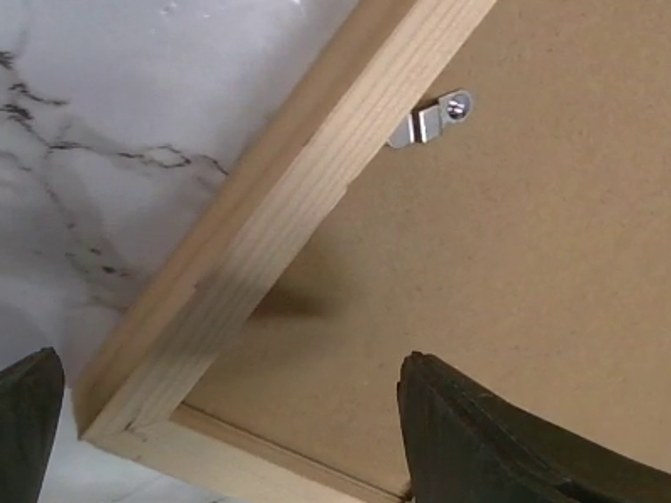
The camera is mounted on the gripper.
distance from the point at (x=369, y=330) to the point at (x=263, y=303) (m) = 0.03
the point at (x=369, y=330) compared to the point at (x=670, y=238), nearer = point at (x=369, y=330)
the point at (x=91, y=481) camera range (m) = 0.17
